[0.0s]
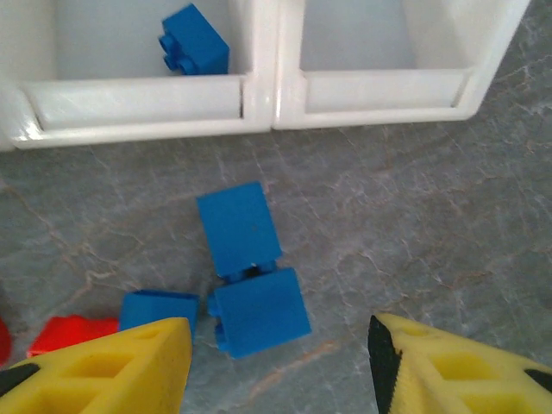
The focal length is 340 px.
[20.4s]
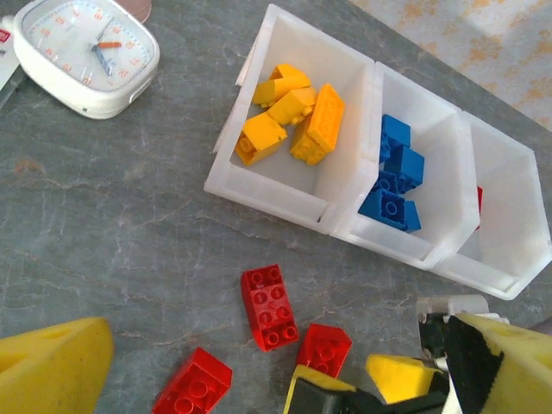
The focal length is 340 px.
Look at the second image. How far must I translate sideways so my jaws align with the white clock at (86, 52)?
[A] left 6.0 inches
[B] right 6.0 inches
A
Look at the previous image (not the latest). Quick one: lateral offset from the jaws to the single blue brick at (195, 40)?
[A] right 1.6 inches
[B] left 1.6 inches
B
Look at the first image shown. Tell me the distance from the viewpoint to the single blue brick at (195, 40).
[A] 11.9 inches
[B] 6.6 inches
B
